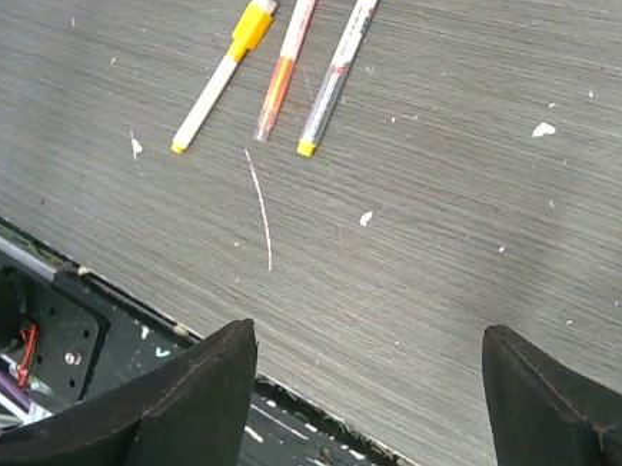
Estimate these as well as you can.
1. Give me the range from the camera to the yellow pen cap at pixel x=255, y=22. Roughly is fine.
34 cm
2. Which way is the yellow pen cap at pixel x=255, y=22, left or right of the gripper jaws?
left
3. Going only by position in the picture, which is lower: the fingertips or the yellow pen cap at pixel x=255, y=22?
the fingertips
